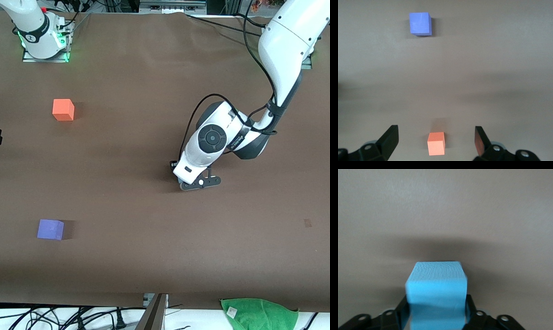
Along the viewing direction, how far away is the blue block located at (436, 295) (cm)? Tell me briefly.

About 13.2 cm.

